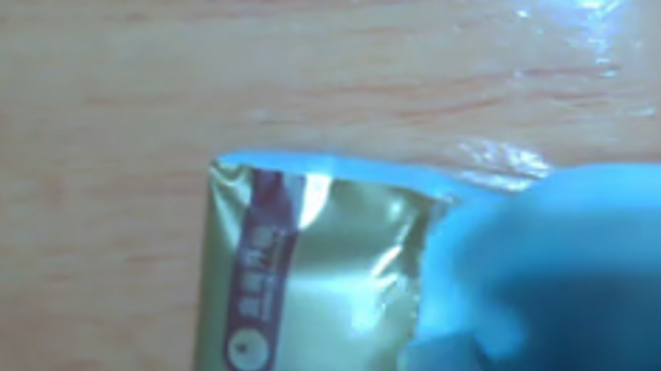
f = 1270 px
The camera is 267 mm above the table.
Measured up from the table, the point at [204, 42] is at 0 mm.
